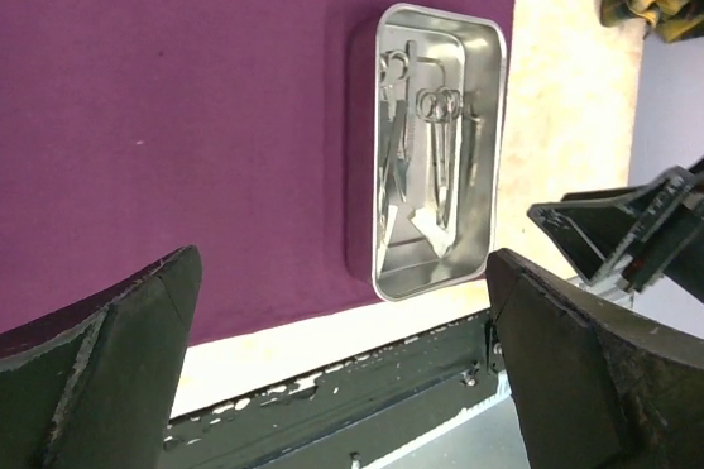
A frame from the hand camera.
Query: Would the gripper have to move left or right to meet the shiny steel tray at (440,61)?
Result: right
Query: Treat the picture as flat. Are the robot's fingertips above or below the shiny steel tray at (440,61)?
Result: below
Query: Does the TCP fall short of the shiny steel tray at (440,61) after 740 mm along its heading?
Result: nope
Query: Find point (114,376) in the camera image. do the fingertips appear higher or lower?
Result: higher
